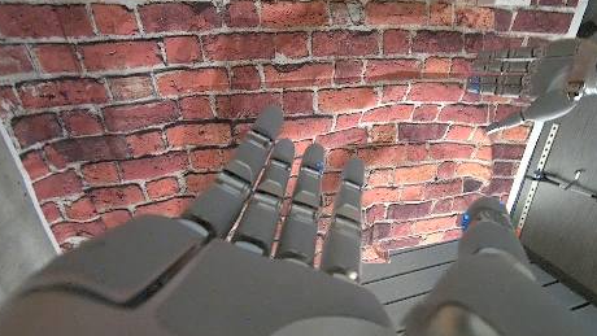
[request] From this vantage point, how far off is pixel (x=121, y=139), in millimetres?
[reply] 813 millimetres
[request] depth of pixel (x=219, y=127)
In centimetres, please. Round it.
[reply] 85 centimetres
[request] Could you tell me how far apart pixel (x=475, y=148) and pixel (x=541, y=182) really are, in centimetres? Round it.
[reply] 139 centimetres
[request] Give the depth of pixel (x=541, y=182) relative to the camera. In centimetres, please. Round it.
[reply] 191 centimetres
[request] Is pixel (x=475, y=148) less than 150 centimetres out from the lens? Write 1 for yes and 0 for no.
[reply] 1
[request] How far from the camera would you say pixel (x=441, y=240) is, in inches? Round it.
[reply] 45 inches
